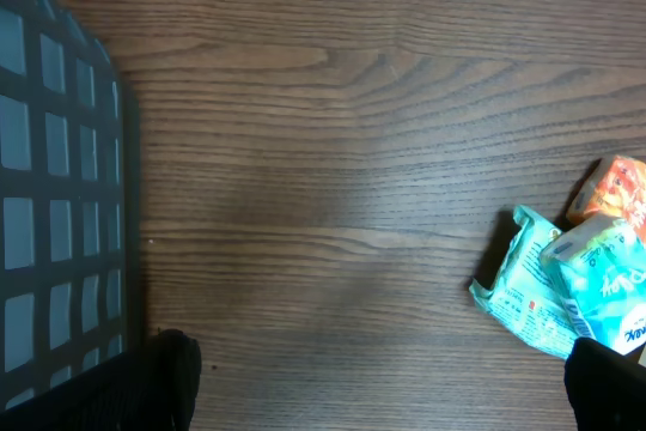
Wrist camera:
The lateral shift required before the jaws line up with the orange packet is 16.3 cm right.
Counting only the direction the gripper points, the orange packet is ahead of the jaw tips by 16.2 cm.
